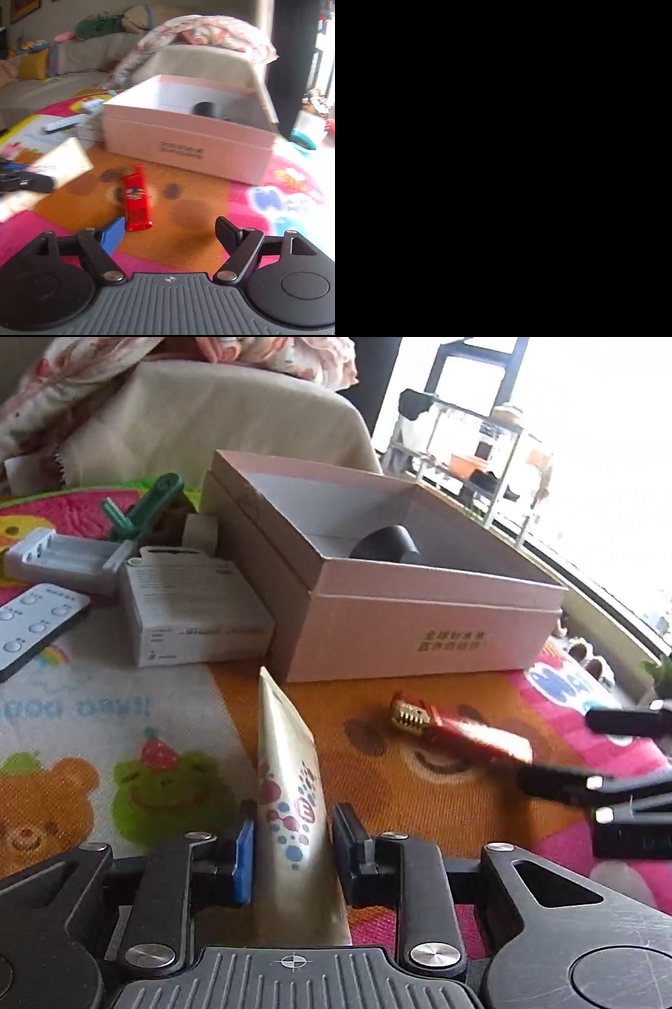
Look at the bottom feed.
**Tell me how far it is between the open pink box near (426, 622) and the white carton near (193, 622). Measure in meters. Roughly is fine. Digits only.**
0.12

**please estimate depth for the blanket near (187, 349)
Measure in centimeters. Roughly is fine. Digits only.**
41

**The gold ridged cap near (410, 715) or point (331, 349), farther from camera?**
point (331, 349)

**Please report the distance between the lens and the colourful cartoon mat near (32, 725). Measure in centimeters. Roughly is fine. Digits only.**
16

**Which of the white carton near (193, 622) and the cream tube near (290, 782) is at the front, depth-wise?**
cream tube

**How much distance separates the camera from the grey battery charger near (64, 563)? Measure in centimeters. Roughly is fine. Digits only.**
25

